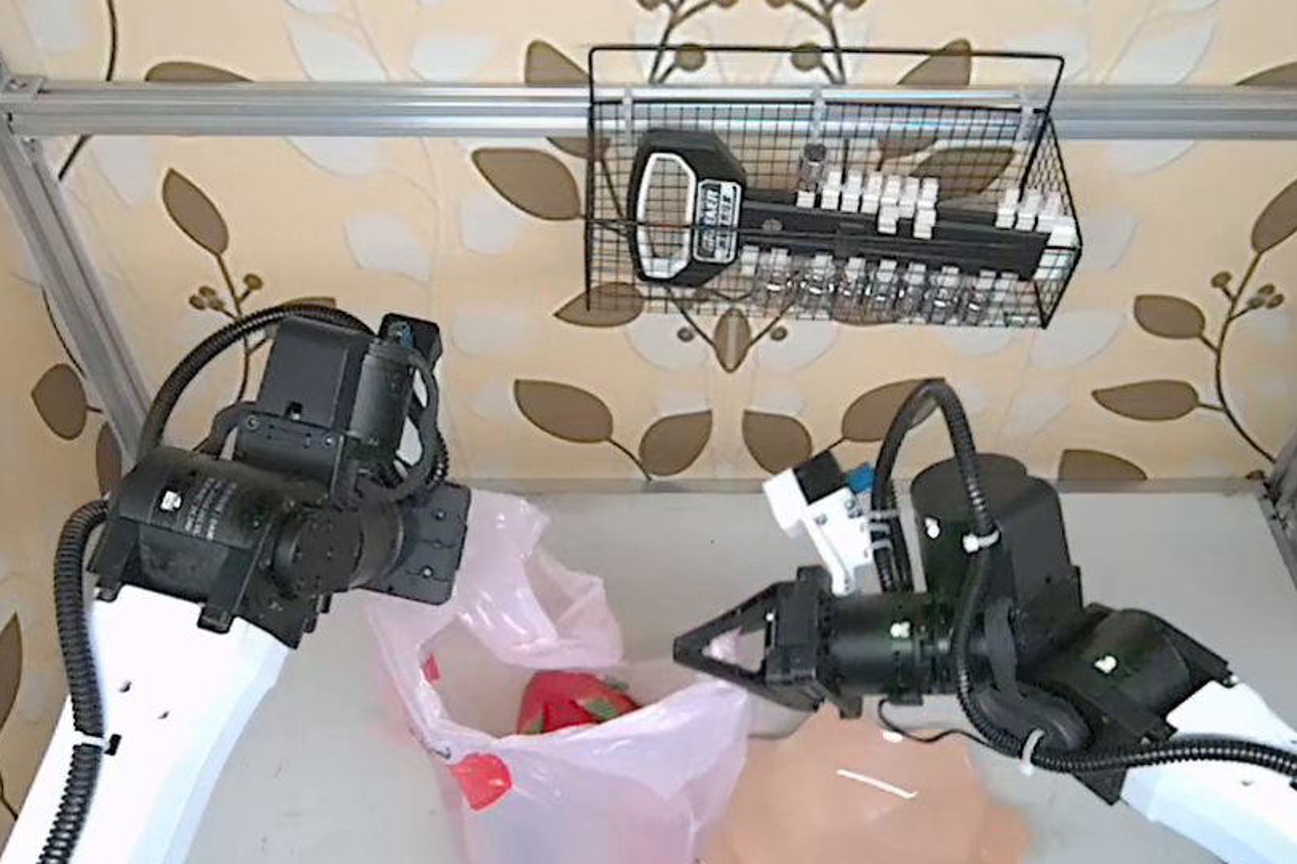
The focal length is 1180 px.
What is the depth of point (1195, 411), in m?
1.187
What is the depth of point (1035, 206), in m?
0.824
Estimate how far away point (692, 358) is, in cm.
114.1
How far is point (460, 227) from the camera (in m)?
1.030
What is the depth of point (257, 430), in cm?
50.9
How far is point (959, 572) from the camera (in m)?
0.570
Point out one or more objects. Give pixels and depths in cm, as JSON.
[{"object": "black socket tool set", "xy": [692, 210], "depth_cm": 85.0}]
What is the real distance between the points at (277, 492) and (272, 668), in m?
0.070
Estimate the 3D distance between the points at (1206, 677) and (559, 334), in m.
0.740
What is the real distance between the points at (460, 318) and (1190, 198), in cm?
64.8
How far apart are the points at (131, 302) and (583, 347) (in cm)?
42.1
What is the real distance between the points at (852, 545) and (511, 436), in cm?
62.1
